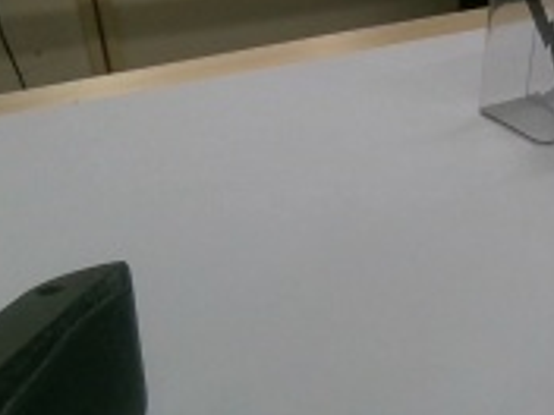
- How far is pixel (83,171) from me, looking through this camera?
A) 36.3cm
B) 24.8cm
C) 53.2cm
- A) 36.3cm
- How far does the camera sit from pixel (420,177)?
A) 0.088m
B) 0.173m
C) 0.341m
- C) 0.341m
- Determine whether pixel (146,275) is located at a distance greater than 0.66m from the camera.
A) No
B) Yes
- A) No
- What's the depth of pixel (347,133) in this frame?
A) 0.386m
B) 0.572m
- A) 0.386m
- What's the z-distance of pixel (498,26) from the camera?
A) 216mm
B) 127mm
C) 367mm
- C) 367mm
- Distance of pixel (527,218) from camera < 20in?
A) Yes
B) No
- A) Yes
